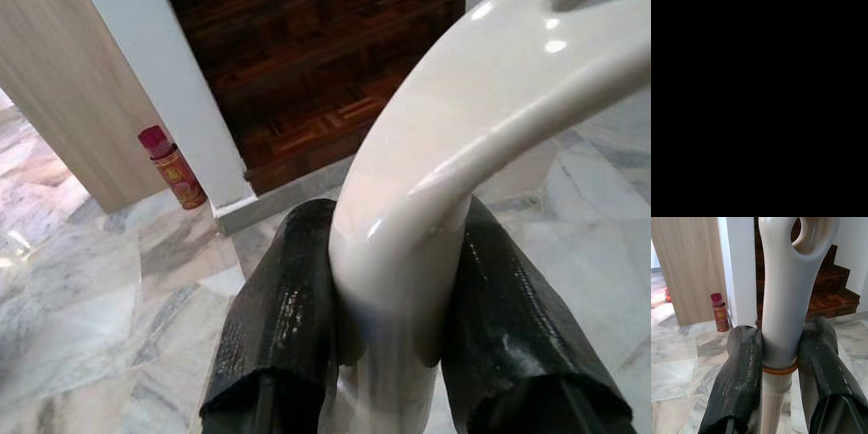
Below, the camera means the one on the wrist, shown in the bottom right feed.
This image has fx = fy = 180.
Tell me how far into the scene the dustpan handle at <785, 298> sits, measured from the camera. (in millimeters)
76 millimeters
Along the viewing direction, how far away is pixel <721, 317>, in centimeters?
147.9 centimeters
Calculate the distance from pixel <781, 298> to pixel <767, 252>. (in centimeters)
1.9 centimeters
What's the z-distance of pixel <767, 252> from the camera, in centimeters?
6.9 centimeters
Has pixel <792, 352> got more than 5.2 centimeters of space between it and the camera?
yep
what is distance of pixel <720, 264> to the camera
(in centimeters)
147.4 centimeters
